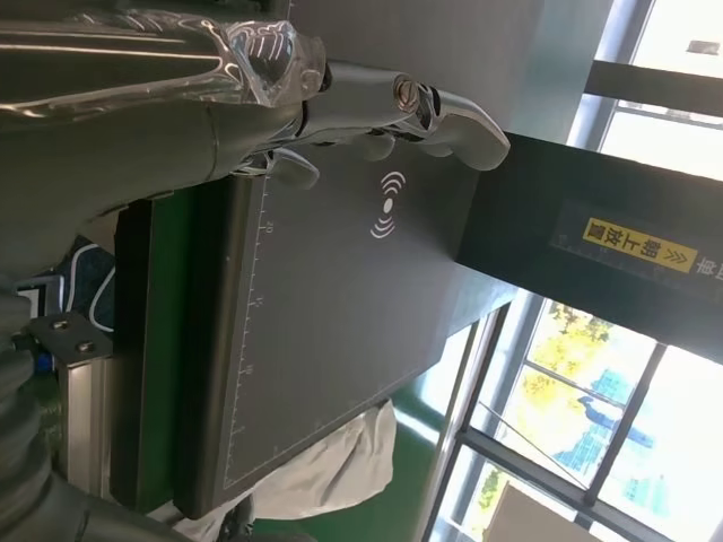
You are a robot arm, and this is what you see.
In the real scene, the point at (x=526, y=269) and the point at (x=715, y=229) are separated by 154 mm, point to point.
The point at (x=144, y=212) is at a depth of 257 mm.
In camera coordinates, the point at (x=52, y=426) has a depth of 326 mm.
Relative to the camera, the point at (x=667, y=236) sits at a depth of 381 mm.
